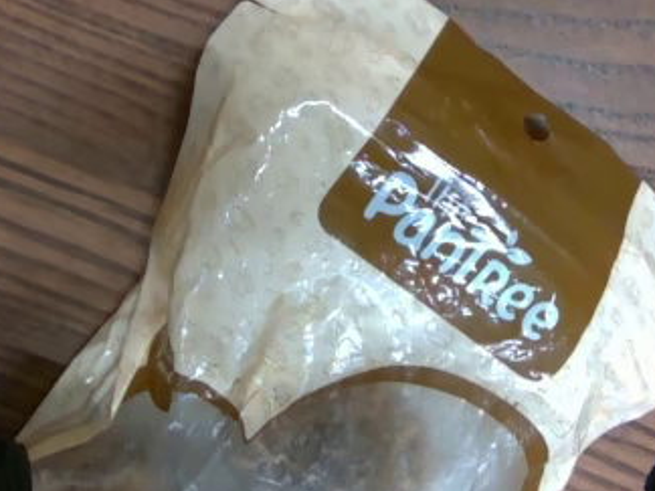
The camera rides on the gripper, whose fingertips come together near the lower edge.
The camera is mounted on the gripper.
**Question:** What is the fingertip distance to the packet near 425,298?
**Answer:** 2.5 inches

